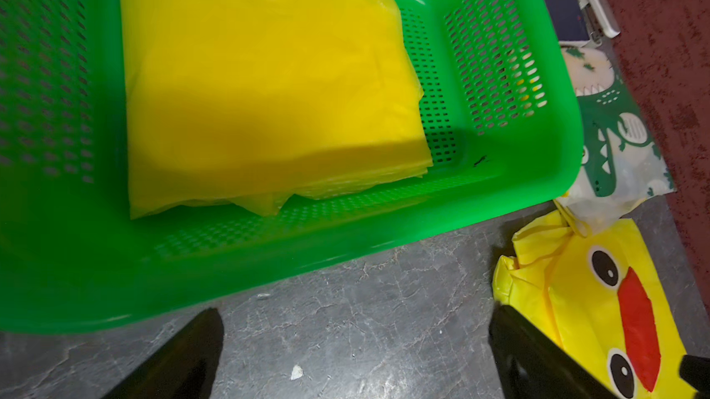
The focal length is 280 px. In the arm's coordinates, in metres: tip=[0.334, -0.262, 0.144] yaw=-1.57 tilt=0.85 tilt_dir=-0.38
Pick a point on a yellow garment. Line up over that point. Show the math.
Yellow garment: at (275, 92)
Where the gripper would land: (289, 284)
Offset right in the image ~ -0.025 m
Offset up in the image ~ 0.127 m
Image right, in the arm's axes = (cos(yaw), sin(yaw)) = (cos(-1.57), sin(-1.57)) = (0.001, -1.000)
Image up, in the arm's axes = (-sin(yaw), cos(yaw)) = (1.000, 0.001)
Move = offset right * image right + offset up * image up = -0.025 * (0.001, -1.000) + 0.127 * (1.000, 0.001) = (0.127, 0.025) m
Target = tip + move = (0.334, -0.262) + (0.127, 0.025) = (0.461, -0.237) m
Length of the move = sqrt(0.127**2 + 0.025**2) = 0.129 m
Lined up already (within 0.02 m)? 0.129 >= 0.02, so no
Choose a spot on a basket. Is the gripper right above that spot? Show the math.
Basket: at (65, 267)
Where the gripper would land: (289, 284)
Offset right in the image ~ -0.098 m
Offset up in the image ~ 0.016 m
Image right, in the arm's axes = (cos(yaw), sin(yaw)) = (cos(-1.57), sin(-1.57)) = (0.001, -1.000)
Image up, in the arm's axes = (-sin(yaw), cos(yaw)) = (1.000, 0.001)
Move = offset right * image right + offset up * image up = -0.098 * (0.001, -1.000) + 0.016 * (1.000, 0.001) = (0.016, 0.098) m
Target = tip + move = (0.334, -0.262) + (0.016, 0.098) = (0.350, -0.164) m
Length of the move = sqrt(0.016**2 + 0.098**2) = 0.099 m
Lined up (within 0.02 m)? 0.099 >= 0.02, so no
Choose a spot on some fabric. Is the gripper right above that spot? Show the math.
Fabric: at (624, 173)
Where the gripper would land: (289, 284)
Offset right in the image ~ 0.396 m
Offset up in the image ~ 0.109 m
Image right, in the arm's axes = (cos(yaw), sin(yaw)) = (cos(-1.57), sin(-1.57)) = (0.001, -1.000)
Image up, in the arm's axes = (-sin(yaw), cos(yaw)) = (1.000, 0.001)
Move = offset right * image right + offset up * image up = 0.396 * (0.001, -1.000) + 0.109 * (1.000, 0.001) = (0.109, -0.396) m
Target = tip + move = (0.334, -0.262) + (0.109, -0.396) = (0.443, -0.658) m
Length of the move = sqrt(0.109**2 + (-0.396)**2) = 0.411 m
Lined up (within 0.02 m)? 0.411 >= 0.02, so no
